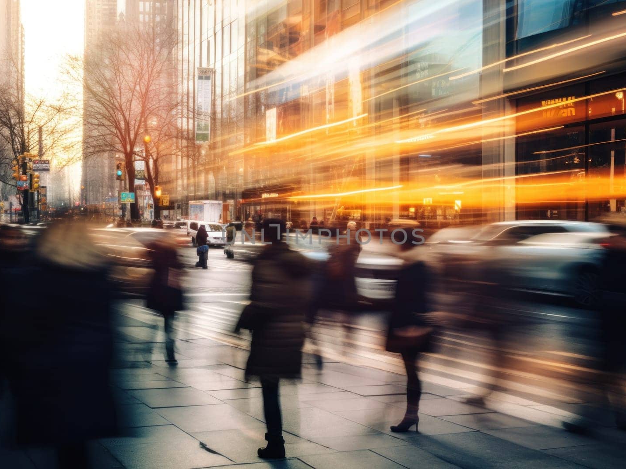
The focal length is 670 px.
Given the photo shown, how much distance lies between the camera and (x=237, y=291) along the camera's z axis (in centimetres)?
1781

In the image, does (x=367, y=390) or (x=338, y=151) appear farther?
(x=338, y=151)

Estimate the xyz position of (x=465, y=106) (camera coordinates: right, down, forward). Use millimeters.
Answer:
(5934, -5007, 26145)

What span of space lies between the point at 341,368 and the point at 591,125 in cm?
1544

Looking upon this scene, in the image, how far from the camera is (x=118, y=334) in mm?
4419

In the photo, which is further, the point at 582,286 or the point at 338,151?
the point at 338,151

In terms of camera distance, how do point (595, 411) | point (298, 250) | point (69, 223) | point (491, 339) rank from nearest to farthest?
point (69, 223), point (298, 250), point (595, 411), point (491, 339)

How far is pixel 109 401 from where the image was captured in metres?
3.71

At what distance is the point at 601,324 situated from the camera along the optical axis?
5855 mm

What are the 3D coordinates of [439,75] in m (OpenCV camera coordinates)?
(5.20, -6.56, 27.64)

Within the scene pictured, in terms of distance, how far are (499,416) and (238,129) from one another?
47.5m

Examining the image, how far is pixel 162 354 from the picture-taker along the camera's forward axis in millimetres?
8964

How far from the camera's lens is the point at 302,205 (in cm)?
1991

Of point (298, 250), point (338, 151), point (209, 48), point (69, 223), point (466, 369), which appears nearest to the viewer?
point (69, 223)

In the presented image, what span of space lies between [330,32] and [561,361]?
1335 inches

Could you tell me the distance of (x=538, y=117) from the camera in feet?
76.8

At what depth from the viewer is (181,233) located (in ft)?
52.8

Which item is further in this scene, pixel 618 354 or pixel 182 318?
pixel 182 318

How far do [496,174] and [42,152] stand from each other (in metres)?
29.0

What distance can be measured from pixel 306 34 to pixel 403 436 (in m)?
37.7

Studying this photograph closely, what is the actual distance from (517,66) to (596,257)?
43.7 ft

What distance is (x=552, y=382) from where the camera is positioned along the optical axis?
25.0 ft

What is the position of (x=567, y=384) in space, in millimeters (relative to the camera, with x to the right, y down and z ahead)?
(2847, 1684, 7495)
